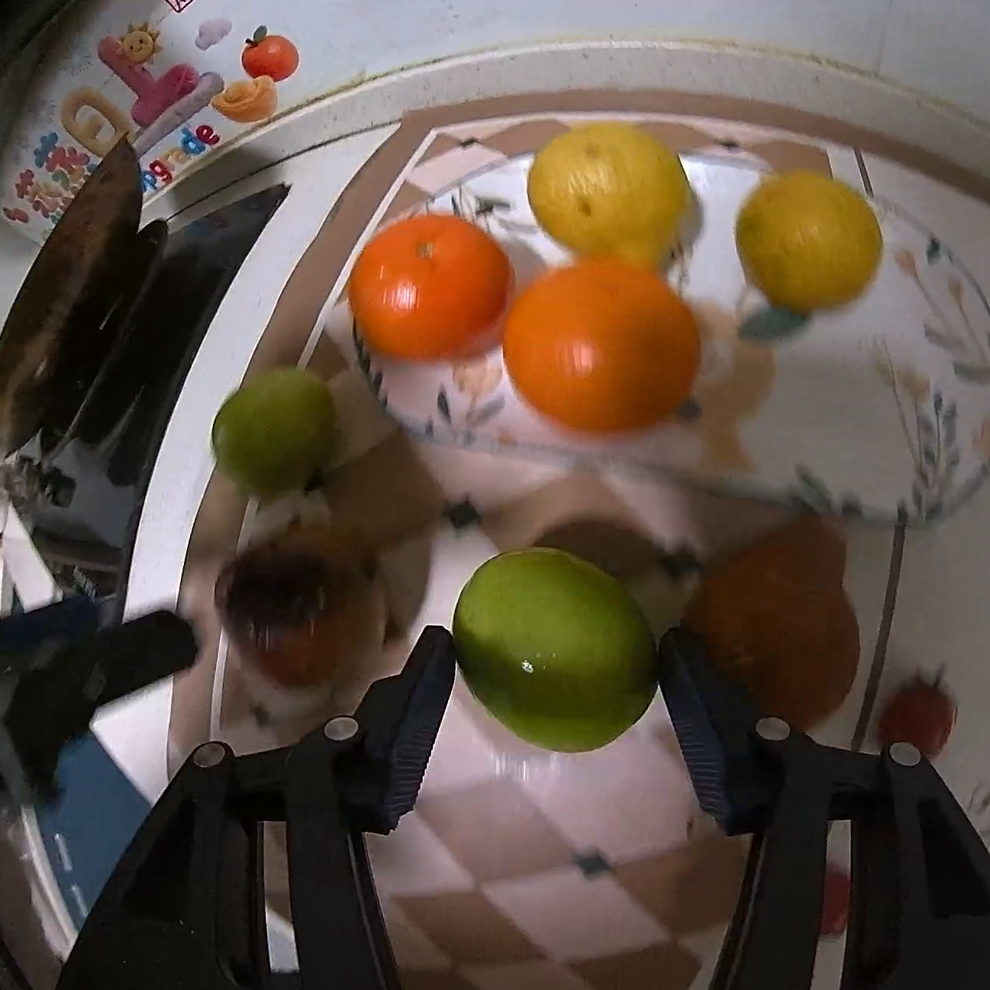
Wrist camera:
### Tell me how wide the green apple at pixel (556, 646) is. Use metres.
0.05 metres.

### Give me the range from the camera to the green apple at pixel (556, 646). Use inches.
4 inches.

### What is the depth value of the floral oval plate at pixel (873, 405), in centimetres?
14 centimetres.

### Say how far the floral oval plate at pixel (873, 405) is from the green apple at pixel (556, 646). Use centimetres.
14 centimetres.

